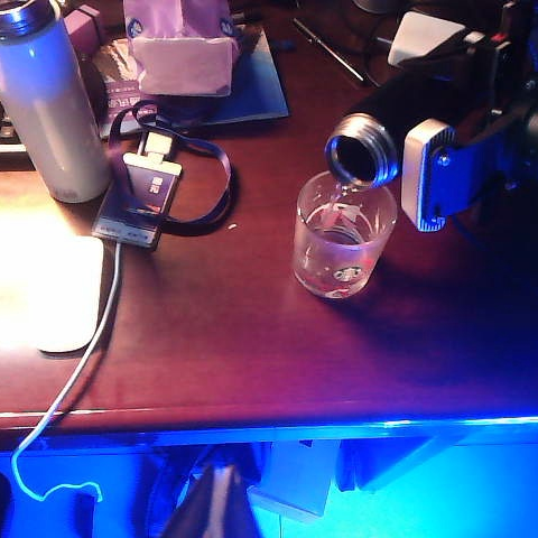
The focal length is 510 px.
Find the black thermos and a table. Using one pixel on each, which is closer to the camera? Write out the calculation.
Black thermos: at (379, 129), depth: about 34.3 cm
Table: at (239, 336), depth: about 44.2 cm
Depths: 34.3 < 44.2
Closer: black thermos
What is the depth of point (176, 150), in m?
0.54
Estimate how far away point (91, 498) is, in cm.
112.0
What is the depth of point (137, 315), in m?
0.45
